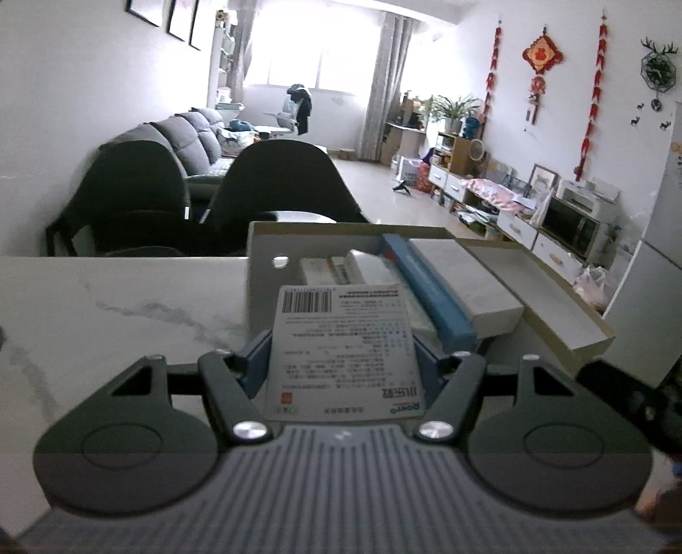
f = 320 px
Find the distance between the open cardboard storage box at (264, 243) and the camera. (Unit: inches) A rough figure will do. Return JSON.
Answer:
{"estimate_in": 13}
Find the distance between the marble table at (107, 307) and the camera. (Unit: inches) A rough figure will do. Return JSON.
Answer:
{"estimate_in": 13}
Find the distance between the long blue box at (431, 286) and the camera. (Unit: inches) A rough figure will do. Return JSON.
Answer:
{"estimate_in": 11}
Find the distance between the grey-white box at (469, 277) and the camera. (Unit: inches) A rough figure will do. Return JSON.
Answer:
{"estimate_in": 11}
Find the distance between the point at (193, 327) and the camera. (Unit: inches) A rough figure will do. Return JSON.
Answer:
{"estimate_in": 13}
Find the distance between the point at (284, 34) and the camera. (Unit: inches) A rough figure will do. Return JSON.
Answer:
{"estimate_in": 141}
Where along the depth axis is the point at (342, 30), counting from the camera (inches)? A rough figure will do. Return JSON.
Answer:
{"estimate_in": 145}
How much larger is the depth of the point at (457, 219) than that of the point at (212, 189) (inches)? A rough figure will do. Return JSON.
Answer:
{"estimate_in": 78}
